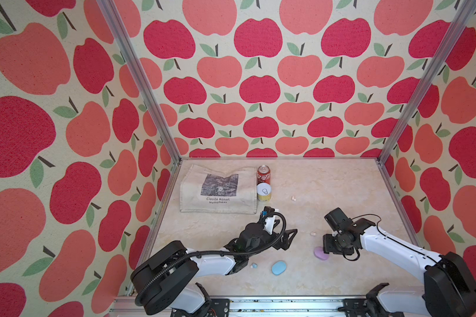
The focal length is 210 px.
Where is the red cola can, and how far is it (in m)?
(264, 171), 1.043 m
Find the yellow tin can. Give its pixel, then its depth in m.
(263, 190), 1.024 m
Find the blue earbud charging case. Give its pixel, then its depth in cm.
(279, 267), 83.6 cm
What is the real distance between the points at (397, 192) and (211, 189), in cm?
95.6
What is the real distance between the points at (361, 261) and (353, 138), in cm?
64.3
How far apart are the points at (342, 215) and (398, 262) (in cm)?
21.9
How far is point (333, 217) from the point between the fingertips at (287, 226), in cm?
19.3
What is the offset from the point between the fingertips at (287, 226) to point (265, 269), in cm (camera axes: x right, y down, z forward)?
-8.4, 17.4, 1.8
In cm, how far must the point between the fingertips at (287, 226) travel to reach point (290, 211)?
19.7
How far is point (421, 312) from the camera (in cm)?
51.1
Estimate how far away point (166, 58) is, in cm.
87.3
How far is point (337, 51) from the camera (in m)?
0.867
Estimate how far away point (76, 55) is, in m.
0.613
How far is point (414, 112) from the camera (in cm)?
100.4
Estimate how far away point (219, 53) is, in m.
0.871
